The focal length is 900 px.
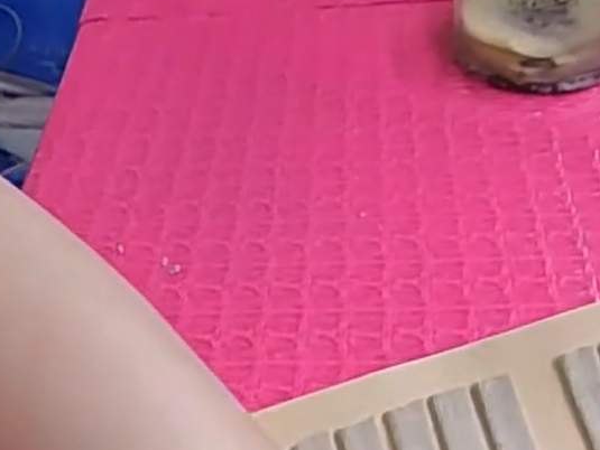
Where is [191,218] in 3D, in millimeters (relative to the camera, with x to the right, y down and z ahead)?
(-51, -3, 421)

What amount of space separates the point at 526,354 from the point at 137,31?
0.377 metres

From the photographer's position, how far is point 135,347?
0.628 ft

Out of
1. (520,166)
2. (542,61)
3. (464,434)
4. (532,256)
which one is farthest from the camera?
(542,61)

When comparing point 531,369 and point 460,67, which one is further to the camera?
point 460,67

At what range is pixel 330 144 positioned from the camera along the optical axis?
0.443m

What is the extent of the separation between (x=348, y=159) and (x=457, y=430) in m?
0.205

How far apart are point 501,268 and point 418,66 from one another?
16.6 cm

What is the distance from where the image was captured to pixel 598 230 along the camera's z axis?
1.272 feet

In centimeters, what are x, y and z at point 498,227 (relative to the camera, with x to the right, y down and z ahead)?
(8.6, 0.1, 39.2)

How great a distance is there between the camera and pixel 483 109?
454 millimetres

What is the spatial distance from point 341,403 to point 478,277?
14.0 cm

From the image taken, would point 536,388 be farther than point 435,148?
No

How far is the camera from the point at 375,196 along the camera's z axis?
412 mm

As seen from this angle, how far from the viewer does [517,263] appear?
37.8 centimetres

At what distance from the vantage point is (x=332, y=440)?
24.7cm

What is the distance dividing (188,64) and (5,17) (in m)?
0.671

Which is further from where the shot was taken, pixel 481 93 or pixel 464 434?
pixel 481 93

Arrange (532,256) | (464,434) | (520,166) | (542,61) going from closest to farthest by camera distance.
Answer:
1. (464,434)
2. (532,256)
3. (520,166)
4. (542,61)

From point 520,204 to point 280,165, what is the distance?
11.5 cm

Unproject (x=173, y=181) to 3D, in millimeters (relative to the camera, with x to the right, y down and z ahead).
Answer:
(-62, -21, 443)

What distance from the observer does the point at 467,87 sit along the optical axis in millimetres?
475

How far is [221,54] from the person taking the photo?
53.8 centimetres
